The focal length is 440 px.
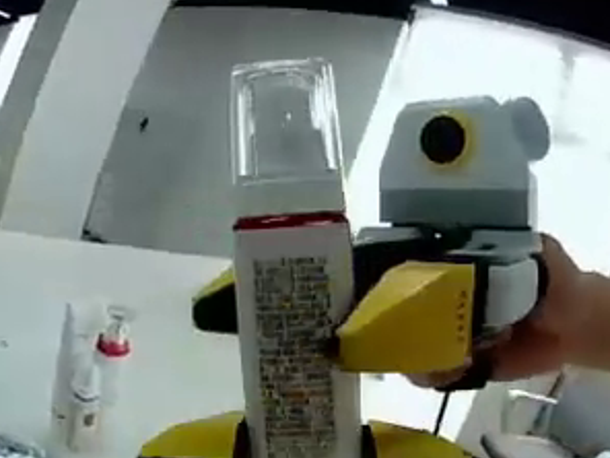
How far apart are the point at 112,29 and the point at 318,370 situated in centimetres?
304.2

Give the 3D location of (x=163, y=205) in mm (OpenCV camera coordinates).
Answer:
(-1120, -185, 3332)

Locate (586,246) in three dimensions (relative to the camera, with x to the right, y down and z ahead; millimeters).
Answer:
(1600, 108, 2106)

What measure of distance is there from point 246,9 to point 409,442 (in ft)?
12.378

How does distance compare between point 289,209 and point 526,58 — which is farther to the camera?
point 526,58

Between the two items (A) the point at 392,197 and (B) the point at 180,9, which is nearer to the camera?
(A) the point at 392,197

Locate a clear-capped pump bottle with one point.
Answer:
(295,293)

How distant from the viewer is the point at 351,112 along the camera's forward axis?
282.6 cm

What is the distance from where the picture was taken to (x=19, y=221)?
2.425m

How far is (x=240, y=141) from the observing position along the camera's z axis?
105 millimetres

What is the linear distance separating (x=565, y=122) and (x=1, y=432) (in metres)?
2.818

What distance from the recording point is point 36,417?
420mm

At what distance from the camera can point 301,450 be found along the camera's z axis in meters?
0.094

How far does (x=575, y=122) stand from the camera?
221.0 centimetres

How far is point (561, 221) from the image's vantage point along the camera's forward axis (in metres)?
2.191

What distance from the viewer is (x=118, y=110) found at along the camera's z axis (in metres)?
2.802

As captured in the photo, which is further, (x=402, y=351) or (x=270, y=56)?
(x=270, y=56)

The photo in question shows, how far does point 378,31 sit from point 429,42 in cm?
38.4
